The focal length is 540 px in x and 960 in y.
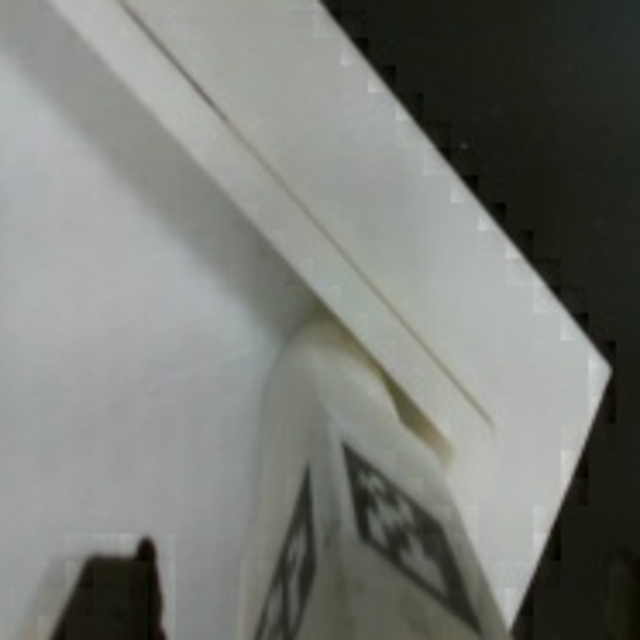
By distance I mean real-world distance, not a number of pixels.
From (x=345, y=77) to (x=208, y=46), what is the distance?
0.027 m

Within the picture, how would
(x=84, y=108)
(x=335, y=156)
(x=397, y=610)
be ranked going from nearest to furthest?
1. (x=397, y=610)
2. (x=335, y=156)
3. (x=84, y=108)

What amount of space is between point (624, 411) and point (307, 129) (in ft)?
0.357

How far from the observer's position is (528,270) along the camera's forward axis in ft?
0.385

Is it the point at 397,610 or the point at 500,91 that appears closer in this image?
the point at 397,610

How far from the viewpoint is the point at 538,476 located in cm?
12.5

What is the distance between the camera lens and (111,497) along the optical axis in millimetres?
145

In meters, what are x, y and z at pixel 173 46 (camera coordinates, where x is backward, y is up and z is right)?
(-0.105, 0.029, -0.028)

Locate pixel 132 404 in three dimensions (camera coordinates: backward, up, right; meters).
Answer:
(-0.142, -0.012, -0.048)

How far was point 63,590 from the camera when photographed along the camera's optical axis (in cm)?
7.7

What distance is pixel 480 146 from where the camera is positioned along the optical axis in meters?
0.141

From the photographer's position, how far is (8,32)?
0.416ft

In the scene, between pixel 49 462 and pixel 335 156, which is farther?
pixel 49 462

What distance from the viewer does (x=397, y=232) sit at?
4.47 inches

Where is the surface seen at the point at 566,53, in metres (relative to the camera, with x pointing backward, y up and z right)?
(-0.140, 0.039, 0.065)

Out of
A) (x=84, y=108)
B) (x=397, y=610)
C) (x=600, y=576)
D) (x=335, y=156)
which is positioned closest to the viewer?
(x=397, y=610)

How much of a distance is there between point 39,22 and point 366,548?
104 mm

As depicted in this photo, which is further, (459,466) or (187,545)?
(187,545)

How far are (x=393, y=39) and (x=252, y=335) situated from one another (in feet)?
0.182

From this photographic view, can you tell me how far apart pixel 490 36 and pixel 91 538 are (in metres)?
0.127

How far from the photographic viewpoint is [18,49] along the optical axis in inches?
5.02

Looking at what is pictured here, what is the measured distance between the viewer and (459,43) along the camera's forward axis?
13.7 cm

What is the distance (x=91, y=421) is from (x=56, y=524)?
18mm
